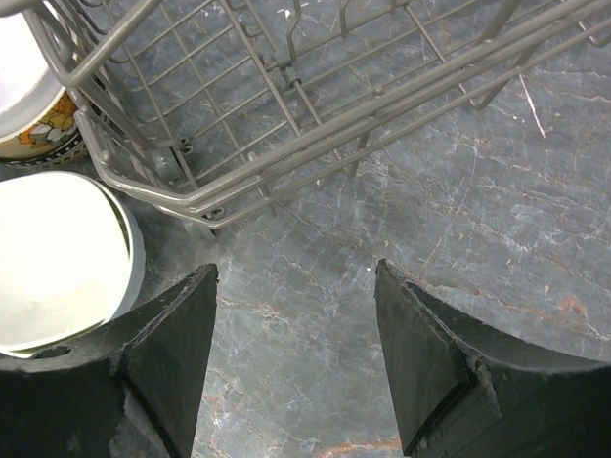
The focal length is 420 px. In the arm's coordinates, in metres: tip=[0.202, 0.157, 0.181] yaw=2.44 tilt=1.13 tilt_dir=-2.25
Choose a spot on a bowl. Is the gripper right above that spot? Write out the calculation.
Bowl: pixel (29, 250)
Going straight down, the gripper lands at: (307, 302)
Error right in the image ~ -0.183 m
Error up in the image ~ 0.030 m
Image right, in the arm's axes = (cos(yaw), sin(yaw)) = (cos(2.44), sin(2.44)) = (-0.764, 0.645)
Image up, in the arm's axes = (-sin(yaw), cos(yaw)) = (-0.645, -0.764)
Move = error right * image right + error up * image up = -0.183 * (-0.764, 0.645) + 0.030 * (-0.645, -0.764) = (0.120, -0.141) m
New position = tip + move = (0.202, 0.157) + (0.120, -0.141) = (0.322, 0.016) m
Length of the move = sqrt(0.120**2 + (-0.141)**2) = 0.185 m
Lined up (within 0.02 m)? 0.185 >= 0.02, so no
